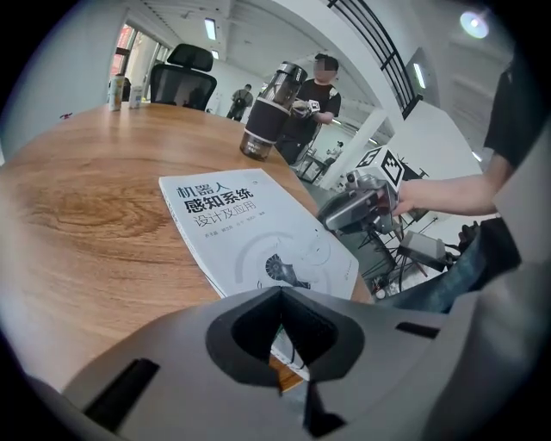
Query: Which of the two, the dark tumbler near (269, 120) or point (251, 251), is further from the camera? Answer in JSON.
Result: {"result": "dark tumbler near (269, 120)"}
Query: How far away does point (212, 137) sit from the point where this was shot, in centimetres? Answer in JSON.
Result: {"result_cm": 31.7}
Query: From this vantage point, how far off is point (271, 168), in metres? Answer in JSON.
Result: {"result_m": 0.341}
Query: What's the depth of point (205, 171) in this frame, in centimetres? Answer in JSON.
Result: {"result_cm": 19.6}
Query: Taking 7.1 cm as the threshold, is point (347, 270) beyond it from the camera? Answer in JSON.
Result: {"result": true}
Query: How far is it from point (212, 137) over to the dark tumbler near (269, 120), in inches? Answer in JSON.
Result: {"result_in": 7.2}
